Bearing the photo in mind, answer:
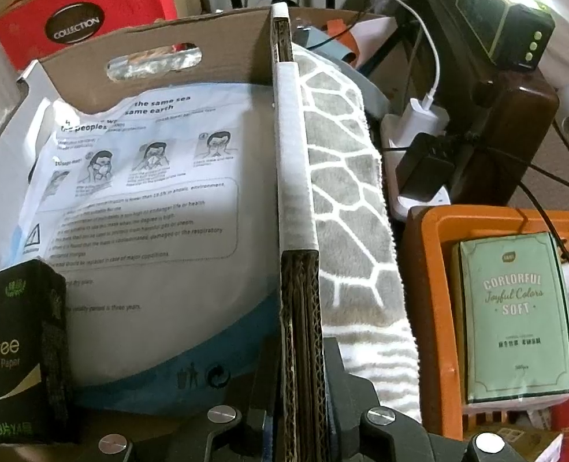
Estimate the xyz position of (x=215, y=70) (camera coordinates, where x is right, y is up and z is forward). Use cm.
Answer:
(-4.7, 10.9, 22.2)

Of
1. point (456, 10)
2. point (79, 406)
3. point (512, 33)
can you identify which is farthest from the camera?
point (456, 10)

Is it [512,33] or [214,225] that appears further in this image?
[512,33]

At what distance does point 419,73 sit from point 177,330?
0.531 m

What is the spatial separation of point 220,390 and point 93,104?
0.224 metres

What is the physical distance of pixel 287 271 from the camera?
0.093m

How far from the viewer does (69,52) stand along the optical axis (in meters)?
0.193

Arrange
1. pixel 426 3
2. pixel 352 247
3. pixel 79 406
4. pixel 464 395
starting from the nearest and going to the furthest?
pixel 79 406 < pixel 352 247 < pixel 464 395 < pixel 426 3

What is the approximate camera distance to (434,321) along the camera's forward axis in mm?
213

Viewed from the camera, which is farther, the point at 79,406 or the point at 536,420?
the point at 536,420

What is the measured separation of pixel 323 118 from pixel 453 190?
0.261m

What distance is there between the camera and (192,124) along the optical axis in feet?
0.643

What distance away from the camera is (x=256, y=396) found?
0.280ft

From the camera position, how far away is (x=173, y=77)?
0.222m

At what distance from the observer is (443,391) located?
187 millimetres

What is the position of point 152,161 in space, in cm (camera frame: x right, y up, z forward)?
(-7.1, 3.8, 18.1)

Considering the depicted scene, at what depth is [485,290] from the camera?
0.725ft

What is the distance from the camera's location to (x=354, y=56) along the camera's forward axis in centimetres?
54.6

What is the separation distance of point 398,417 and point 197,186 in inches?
5.15

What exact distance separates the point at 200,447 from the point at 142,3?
618 mm

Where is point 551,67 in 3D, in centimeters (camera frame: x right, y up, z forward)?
(53.3, 34.5, 51.4)

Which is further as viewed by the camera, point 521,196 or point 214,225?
point 521,196

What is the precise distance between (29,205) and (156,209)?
10.4 cm
